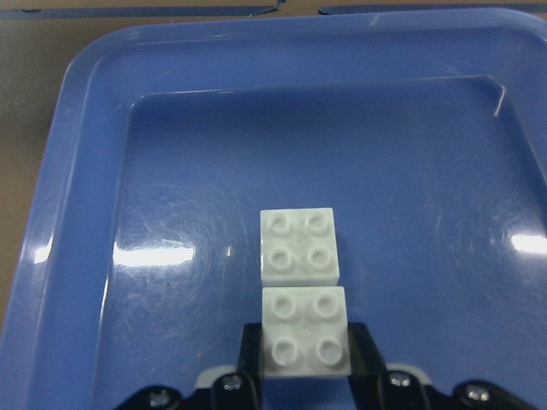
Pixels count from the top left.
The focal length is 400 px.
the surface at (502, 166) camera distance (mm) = 205
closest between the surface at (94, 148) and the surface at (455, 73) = surface at (94, 148)
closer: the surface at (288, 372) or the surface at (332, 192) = surface at (288, 372)
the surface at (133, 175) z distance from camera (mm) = 208
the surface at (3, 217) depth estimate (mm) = 199
